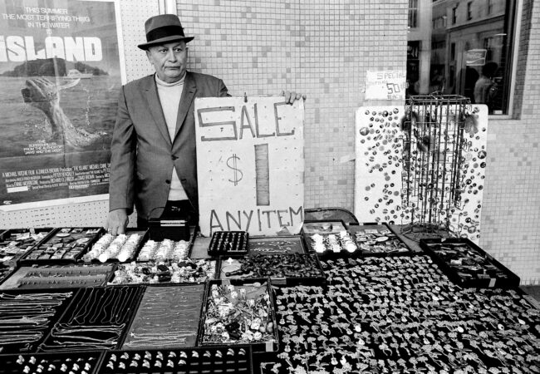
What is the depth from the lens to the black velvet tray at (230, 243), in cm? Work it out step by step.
Edges: (209, 244), (248, 243)
True size parallel to the image plane ≈ 21.7 cm
Size in pixels = √((248 - 209)² + (244 - 243)²) = 39 px
Focal length ≈ 440 px
Distance from the camera = focal length × true size / size in pixels = 440 × 21.7 / 39 = 244.8 cm
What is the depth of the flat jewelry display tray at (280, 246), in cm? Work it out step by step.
Edges: (248, 244), (304, 244)
True size parallel to the image plane ≈ 32.5 cm
Size in pixels = 304 - 248 = 56 px
Distance from the camera = focal length × true size / size in pixels = 440 × 32.5 / 56 = 255.4 cm
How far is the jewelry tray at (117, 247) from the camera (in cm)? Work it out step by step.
Edges: (81, 259), (145, 231)
True size parallel to the image plane ≈ 39.5 cm
Size in pixels = √((145 - 81)² + (259 - 231)²) = 70 px
Distance from the camera = focal length × true size / size in pixels = 440 × 39.5 / 70 = 248.3 cm
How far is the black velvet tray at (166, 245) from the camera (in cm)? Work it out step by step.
Edges: (136, 257), (193, 242)
True size parallel to the image plane ≈ 33.2 cm
Size in pixels = √((193 - 136)² + (257 - 242)²) = 59 px
Distance from the camera = focal length × true size / size in pixels = 440 × 33.2 / 59 = 247.6 cm
